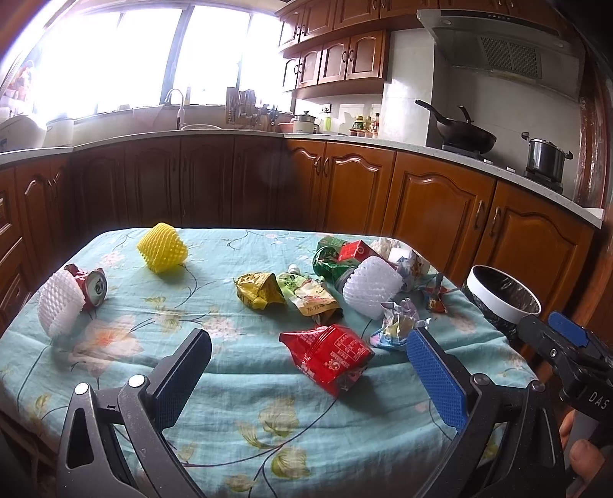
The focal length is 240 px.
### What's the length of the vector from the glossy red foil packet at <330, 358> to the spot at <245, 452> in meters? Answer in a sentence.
The straight-line distance between the glossy red foil packet at <330, 358> and the spot at <245, 452> is 0.119 m.

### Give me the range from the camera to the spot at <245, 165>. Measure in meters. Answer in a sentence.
The image puts the spot at <245, 165> at a depth of 1.494 m.

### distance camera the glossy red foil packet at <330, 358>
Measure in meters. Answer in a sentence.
The estimated depth of the glossy red foil packet at <330, 358> from the camera is 0.210 m.

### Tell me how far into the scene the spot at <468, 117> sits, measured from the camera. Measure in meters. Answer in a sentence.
The spot at <468, 117> is at a depth of 0.804 m.

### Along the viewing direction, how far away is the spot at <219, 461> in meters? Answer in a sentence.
The depth of the spot at <219, 461> is 0.141 m.

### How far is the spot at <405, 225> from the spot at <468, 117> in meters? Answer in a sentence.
The real-world distance between the spot at <405, 225> and the spot at <468, 117> is approximately 0.660 m.

